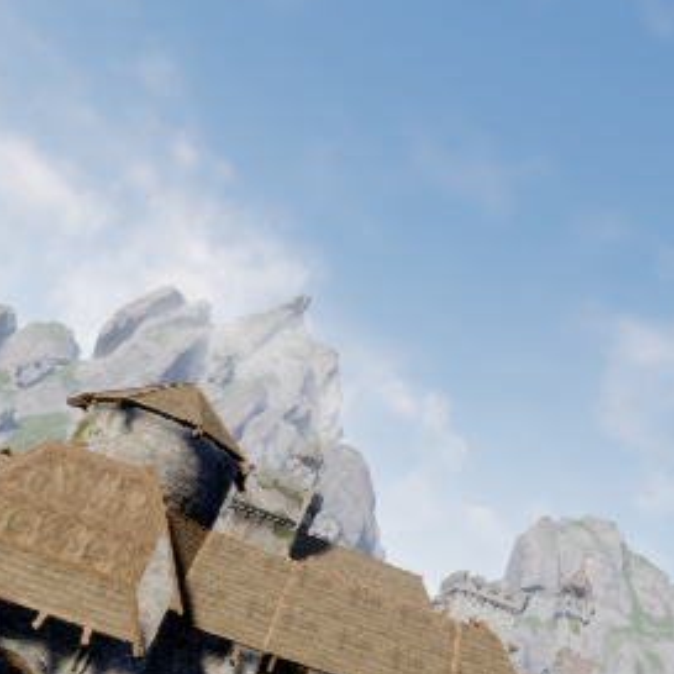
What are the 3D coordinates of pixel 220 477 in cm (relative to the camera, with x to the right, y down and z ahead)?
(-377, 504, 2781)

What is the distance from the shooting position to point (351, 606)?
84.1 ft

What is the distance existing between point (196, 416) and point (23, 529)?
7107 mm

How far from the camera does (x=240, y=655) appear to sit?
23487mm

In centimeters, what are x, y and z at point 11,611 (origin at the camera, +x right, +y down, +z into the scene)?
(-798, 705, 2082)

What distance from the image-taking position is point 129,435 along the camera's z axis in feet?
87.3

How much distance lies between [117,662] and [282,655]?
16.3 feet

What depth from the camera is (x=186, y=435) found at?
27.0 metres

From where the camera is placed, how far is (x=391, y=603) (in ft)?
85.9

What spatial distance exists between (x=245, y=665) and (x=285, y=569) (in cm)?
363

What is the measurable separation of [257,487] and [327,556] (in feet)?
28.4

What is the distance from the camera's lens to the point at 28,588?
2059 cm

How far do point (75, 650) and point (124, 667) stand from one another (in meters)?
1.28

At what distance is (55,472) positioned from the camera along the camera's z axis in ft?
73.9

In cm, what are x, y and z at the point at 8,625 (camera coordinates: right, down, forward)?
(-798, 737, 2064)

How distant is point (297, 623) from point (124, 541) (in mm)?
6180

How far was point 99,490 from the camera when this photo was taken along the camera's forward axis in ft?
73.7

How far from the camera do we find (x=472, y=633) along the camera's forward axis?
2604cm
